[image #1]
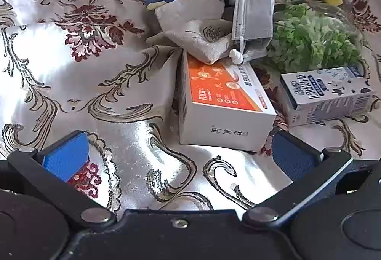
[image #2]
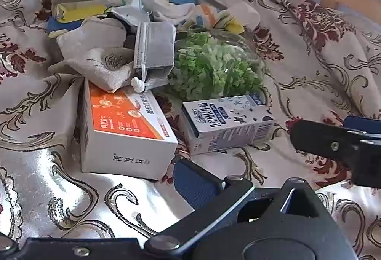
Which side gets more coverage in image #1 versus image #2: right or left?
left
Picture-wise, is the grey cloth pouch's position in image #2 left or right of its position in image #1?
left
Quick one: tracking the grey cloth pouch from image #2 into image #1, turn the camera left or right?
right
